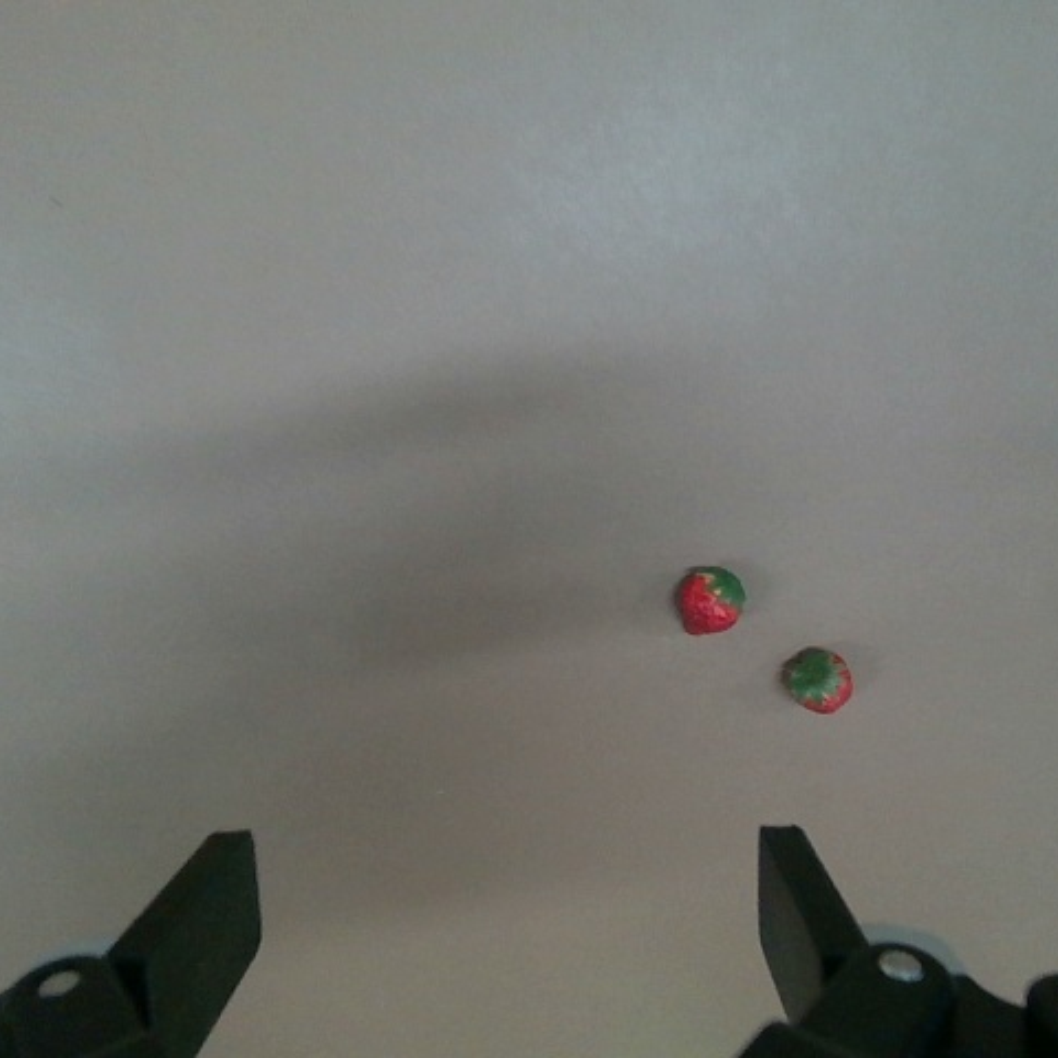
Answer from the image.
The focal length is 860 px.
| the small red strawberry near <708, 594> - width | 3.3 centimeters |
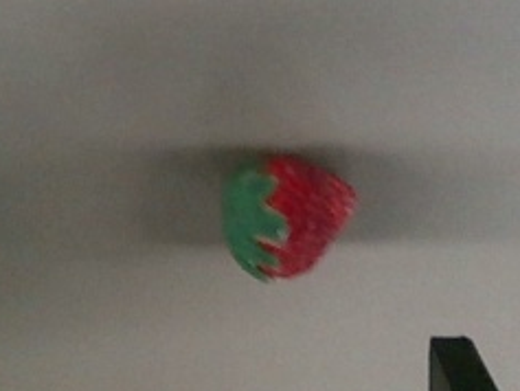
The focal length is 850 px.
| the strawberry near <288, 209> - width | 3.0 centimeters |
